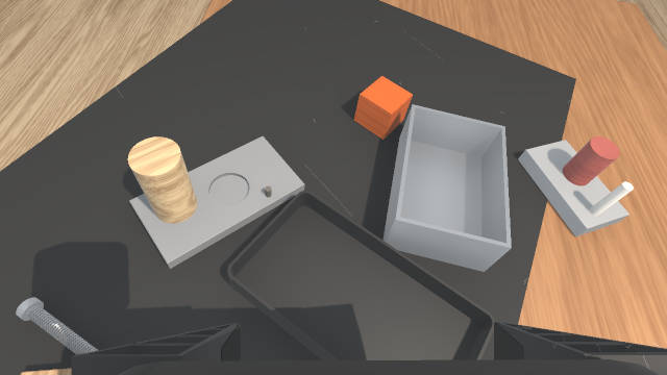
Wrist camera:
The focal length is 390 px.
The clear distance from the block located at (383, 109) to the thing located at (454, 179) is 0.009 m.
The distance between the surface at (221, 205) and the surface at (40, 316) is 0.120 m.
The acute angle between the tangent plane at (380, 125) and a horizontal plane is 89 degrees.
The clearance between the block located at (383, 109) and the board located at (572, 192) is 0.107 m.
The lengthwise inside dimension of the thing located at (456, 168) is 0.104 m.
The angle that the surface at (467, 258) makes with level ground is 90 degrees.
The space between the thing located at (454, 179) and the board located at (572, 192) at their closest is 0.032 m.
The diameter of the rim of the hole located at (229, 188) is 0.029 m.
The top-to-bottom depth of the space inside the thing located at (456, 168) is 0.037 m.
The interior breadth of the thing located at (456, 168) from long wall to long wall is 0.070 m.
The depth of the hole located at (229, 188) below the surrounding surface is 0.003 m.
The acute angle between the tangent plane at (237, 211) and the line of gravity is 90 degrees.
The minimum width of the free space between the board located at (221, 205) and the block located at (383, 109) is 0.081 m.
